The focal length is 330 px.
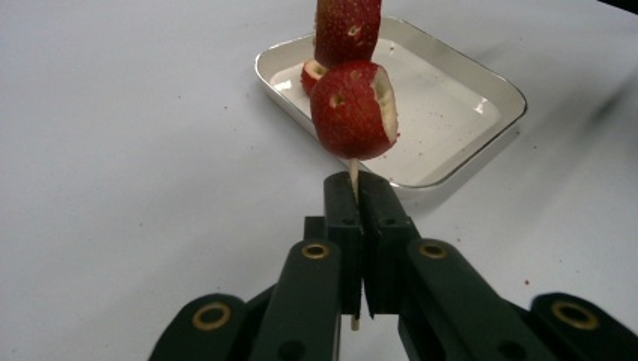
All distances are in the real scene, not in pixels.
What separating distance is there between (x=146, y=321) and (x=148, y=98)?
0.144 meters

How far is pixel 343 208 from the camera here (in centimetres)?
8.3

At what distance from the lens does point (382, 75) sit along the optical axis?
0.081 metres

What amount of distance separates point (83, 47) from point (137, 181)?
143mm

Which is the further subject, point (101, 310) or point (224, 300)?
point (101, 310)

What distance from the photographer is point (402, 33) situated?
280 mm

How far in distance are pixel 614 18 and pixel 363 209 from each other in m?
0.486

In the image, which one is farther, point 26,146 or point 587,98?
point 587,98

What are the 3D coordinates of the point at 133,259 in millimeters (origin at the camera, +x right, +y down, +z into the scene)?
(-84, 35, 146)

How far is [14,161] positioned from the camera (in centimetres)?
17.1

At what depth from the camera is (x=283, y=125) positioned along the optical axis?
0.688 feet

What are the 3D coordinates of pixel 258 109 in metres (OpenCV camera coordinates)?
(-0.041, -0.048, 0.217)

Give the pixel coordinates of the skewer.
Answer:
(354, 175)

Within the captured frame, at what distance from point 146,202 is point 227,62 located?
13.0cm

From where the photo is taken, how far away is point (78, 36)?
24.6 cm

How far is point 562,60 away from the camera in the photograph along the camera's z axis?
0.305m

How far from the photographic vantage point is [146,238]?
15.3 centimetres

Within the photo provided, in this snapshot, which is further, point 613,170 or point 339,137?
point 613,170
